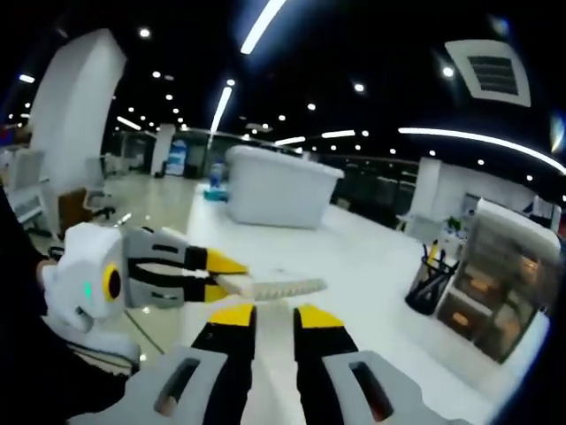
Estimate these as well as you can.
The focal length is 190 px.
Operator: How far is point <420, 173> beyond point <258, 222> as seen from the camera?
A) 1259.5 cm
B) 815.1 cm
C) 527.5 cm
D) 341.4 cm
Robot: D
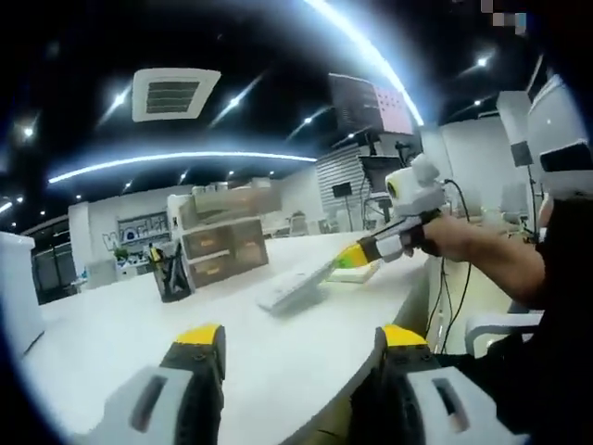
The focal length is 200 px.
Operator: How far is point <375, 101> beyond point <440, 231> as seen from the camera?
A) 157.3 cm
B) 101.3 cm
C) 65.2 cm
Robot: C
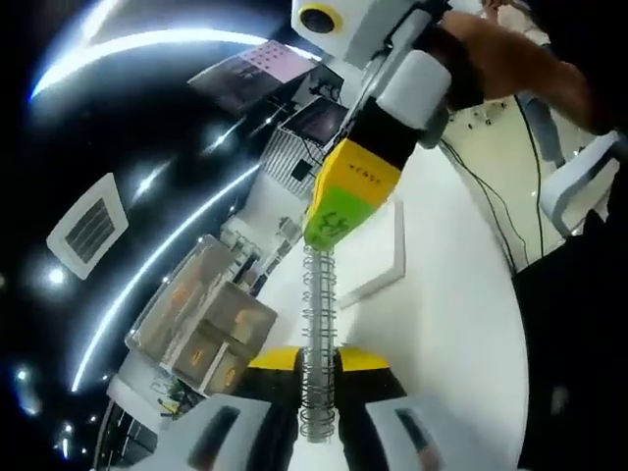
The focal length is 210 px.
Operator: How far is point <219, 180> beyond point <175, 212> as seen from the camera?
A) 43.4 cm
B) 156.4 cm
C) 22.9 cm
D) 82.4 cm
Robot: D
